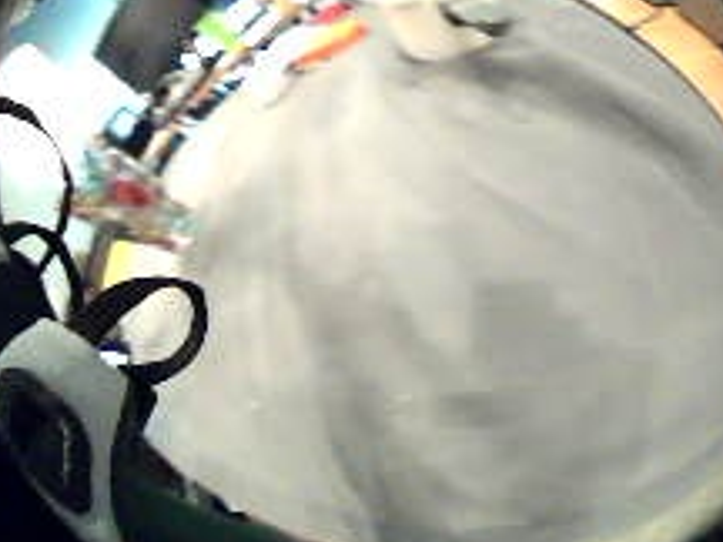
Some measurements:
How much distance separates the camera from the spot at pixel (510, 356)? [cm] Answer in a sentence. The spot at pixel (510, 356) is at a depth of 12.4 cm.
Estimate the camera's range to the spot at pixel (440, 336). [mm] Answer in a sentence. The distance between the lens and the spot at pixel (440, 336) is 148 mm.
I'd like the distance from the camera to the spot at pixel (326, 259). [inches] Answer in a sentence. The spot at pixel (326, 259) is at a depth of 8.2 in.
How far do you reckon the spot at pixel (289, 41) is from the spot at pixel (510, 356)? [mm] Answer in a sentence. The real-world distance between the spot at pixel (289, 41) and the spot at pixel (510, 356) is approximately 573 mm.
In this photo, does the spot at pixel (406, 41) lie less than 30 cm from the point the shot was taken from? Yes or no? Yes.
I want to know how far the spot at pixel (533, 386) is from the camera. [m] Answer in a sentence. The spot at pixel (533, 386) lies at roughly 0.114 m from the camera.
